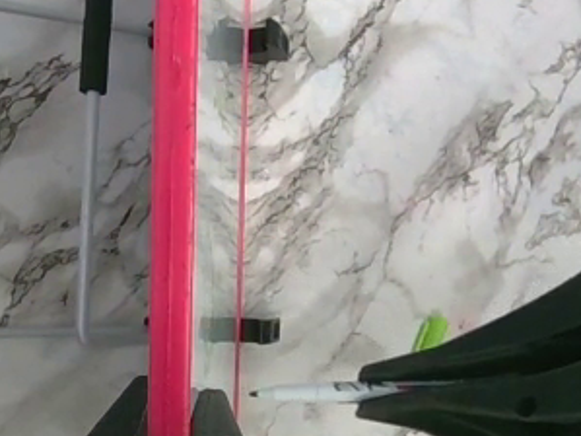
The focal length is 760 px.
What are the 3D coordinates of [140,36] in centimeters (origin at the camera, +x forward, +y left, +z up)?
(39.2, 7.6, 9.1)

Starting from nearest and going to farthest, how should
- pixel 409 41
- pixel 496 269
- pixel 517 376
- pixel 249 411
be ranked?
pixel 517 376, pixel 249 411, pixel 409 41, pixel 496 269

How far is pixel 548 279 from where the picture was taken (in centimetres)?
57.5

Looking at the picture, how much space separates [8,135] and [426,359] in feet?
0.706

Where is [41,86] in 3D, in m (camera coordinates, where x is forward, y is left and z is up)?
(0.361, 0.119, 0.062)

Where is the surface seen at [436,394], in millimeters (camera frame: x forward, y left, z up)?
(316, -60, -73)

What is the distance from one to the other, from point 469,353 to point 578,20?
0.360 m

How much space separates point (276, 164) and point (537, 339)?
0.627ft

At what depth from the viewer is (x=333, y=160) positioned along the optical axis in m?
0.462

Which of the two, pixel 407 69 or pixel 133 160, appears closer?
pixel 133 160

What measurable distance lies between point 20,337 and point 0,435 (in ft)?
0.157

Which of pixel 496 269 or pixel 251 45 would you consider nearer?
pixel 251 45

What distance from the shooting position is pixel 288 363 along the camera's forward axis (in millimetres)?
443

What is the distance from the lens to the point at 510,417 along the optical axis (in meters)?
0.295

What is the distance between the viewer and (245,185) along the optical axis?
426 millimetres

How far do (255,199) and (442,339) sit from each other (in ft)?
0.564

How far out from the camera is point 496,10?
0.541m

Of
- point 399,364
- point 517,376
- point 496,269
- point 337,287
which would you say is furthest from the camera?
point 496,269

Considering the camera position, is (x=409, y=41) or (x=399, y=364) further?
(x=409, y=41)

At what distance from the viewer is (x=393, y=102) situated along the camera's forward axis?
489mm

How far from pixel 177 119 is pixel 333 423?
38.8 cm

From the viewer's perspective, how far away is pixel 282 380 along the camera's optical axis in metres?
0.441

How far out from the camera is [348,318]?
0.469m
